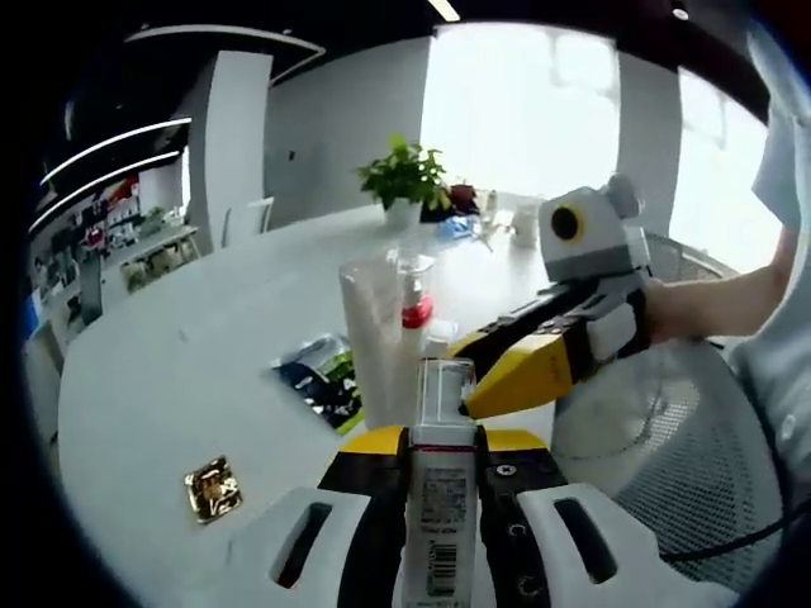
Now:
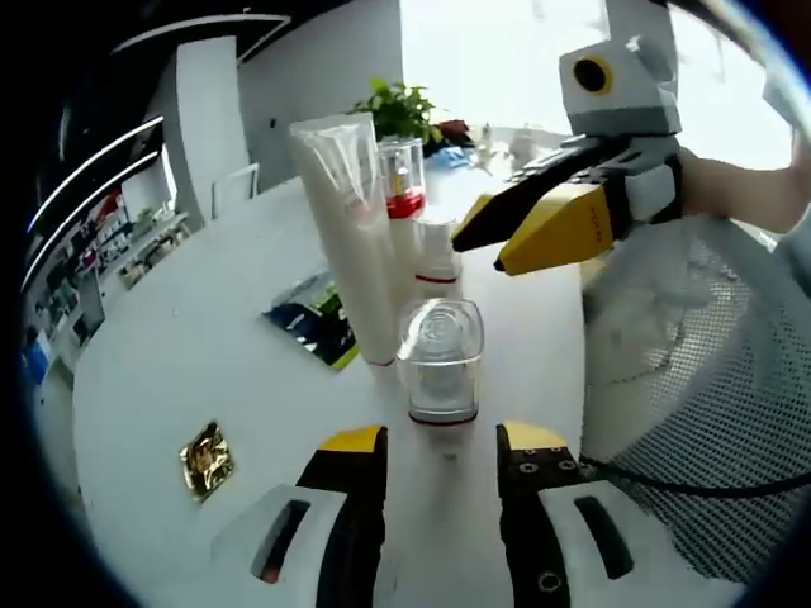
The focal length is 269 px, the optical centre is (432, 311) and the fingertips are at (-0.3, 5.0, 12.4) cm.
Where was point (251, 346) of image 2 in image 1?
[260, 397]
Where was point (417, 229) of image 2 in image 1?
[423, 339]
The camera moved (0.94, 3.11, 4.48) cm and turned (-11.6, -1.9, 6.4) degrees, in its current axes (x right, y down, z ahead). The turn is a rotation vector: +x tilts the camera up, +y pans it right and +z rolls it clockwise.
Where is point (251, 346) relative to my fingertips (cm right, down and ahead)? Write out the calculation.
Match in image 1: (260, 397)
Lens distortion: noticeable, but triangulation still works here
With the camera's turn undone = (260, 397) rotated by (11.6, 1.9, -6.4) degrees = (287, 356)
Parallax in x = 287 - 251 = 36 px
Pixels from centre = 287 - 432 = -145 px
Depth = (focal length · move right - pixels from centre · move ahead) / parallax = (269 · 0.94 - (-145) · 4.48) / 36 = (252.86 - (-649.6)) / 36 = 902.46 / 36 = 25.1 cm
Right of the camera ≈ -20.4 cm
Down from the camera ≈ 3.9 cm
From the fingertips = (right, down, depth) - fingertips = (-20.4, 3.9, 25.1) - (-0.3, 5.0, 12.4) = (-20.1, -1.1, 12.7) cm
Between the fingers? no
